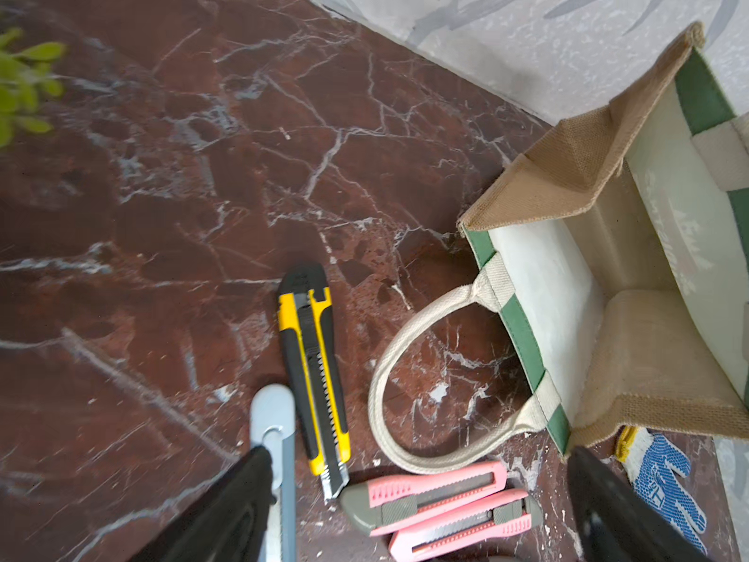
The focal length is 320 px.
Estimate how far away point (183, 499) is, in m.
0.19
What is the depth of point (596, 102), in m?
0.52
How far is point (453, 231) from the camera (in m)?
0.35
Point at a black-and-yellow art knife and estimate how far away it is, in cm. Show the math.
Pixel: (305, 299)
Edges: (290, 385), (339, 379)
Span in the image = sqrt((339 - 290)**2 + (385 - 379)**2) = 49 px
Actual span ~ 3.4 cm
Depth = focal length * actual span / span in the image = 320 * 3.4 / 49 = 22.2 cm
